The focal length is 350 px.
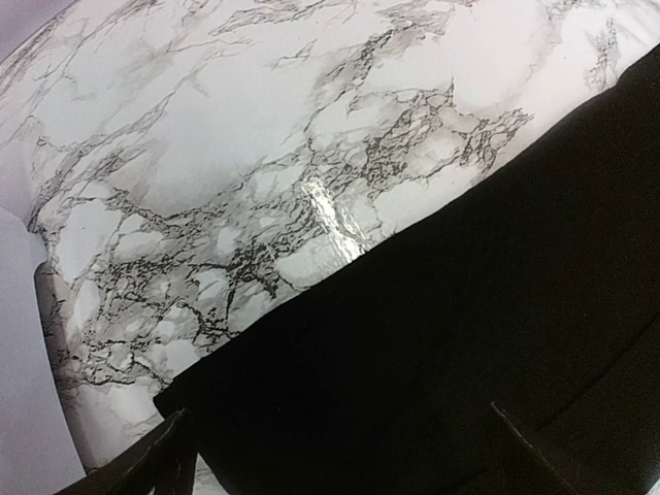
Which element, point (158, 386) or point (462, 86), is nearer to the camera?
point (158, 386)

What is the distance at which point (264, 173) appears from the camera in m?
0.181

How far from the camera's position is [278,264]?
174 mm

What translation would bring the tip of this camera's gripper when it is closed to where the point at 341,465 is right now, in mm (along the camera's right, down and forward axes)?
(2, 55, 63)

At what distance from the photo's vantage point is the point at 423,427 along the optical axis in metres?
0.160

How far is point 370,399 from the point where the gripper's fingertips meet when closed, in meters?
0.073

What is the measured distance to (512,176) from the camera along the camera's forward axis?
17.7 centimetres

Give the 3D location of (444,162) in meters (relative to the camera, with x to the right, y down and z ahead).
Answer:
(0.060, -0.051, 0.183)

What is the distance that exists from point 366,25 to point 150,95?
0.490 ft

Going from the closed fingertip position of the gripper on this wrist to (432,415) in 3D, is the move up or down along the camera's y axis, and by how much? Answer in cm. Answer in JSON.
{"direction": "down", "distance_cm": 2.9}

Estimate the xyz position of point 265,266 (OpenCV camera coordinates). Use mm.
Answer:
(-36, 6, 174)

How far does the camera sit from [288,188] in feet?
0.590

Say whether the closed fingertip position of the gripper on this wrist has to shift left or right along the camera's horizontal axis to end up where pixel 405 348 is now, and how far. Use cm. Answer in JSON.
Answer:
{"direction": "right", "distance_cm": 3.3}

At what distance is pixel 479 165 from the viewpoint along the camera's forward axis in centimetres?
18.4

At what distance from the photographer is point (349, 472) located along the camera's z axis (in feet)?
0.509

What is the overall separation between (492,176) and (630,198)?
4.51 inches

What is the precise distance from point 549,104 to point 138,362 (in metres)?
0.302

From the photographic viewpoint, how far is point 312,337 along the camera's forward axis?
16.6cm

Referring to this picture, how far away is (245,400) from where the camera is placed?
6.32 inches

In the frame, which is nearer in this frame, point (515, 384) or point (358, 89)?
point (515, 384)

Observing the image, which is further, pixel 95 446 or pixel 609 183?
pixel 609 183

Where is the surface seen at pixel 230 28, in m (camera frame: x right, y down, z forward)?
(-0.072, -0.154, 0.195)

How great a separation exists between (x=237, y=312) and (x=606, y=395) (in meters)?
0.228
